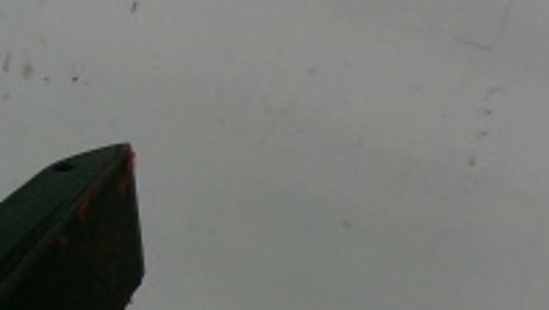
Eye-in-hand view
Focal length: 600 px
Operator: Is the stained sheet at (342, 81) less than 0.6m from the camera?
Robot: Yes
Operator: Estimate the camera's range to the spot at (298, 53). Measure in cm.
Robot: Around 26.5cm
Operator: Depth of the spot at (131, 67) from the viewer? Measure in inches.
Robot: Around 11.1in
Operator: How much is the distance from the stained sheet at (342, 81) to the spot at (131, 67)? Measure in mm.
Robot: Around 97mm
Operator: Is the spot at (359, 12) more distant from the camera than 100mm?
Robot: Yes
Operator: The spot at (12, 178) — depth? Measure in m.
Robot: Around 0.302m
